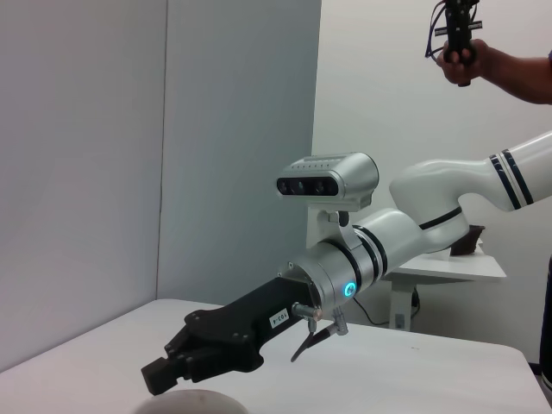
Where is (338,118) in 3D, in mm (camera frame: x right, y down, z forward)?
(314, -417, 2421)

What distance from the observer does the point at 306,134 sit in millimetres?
1352

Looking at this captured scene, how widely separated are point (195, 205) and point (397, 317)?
1027mm

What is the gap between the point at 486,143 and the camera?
2265mm

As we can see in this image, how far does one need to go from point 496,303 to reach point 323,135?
41.25 inches

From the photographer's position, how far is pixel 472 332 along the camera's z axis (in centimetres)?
230.1

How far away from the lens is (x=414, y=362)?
68.6cm

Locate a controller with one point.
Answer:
(457,44)

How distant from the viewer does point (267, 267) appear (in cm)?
125.4

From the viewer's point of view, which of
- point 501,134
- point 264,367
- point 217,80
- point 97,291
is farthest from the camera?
point 501,134

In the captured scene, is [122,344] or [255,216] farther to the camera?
[255,216]

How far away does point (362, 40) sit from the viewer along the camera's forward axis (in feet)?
7.64

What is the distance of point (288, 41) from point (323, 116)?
1.22 metres

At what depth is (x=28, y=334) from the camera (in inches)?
25.54

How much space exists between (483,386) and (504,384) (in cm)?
3.3

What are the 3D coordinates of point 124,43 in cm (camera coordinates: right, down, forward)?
(-21.8, -24.8, 79.2)

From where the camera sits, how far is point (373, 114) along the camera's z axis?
2.37 meters

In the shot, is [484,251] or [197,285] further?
[484,251]
